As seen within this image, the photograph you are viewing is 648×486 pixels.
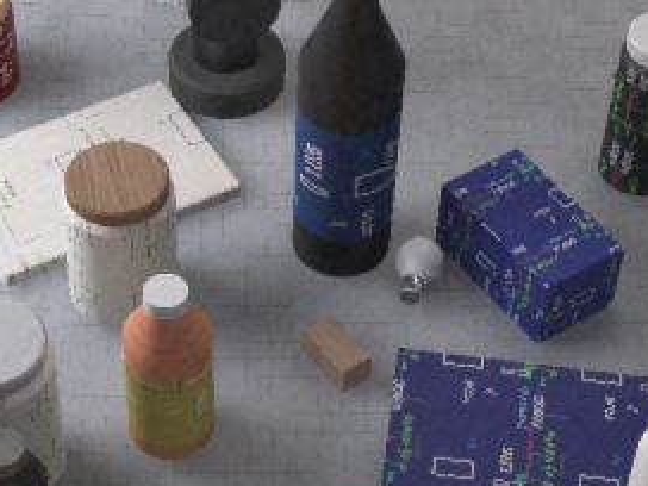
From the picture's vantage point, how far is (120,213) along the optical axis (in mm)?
1280

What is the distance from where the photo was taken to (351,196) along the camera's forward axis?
1.348 m

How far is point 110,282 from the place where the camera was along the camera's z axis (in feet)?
4.351

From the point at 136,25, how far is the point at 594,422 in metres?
0.566

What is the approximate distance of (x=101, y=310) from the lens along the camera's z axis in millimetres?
1353

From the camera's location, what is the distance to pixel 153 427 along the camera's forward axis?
1264 millimetres

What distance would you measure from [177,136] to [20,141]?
12.8cm

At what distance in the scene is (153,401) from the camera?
124.2 cm

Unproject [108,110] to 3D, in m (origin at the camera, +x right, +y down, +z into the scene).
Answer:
(-0.178, -0.109, 1.513)

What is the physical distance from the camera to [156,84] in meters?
1.536

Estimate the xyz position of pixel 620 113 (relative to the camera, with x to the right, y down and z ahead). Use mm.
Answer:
(226, -99, 1429)

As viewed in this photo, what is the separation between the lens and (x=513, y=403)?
1.304 metres

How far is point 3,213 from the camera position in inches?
56.29

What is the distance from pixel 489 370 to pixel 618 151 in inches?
9.23

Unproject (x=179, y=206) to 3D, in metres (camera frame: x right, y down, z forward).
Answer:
(-0.113, -0.029, 1.441)
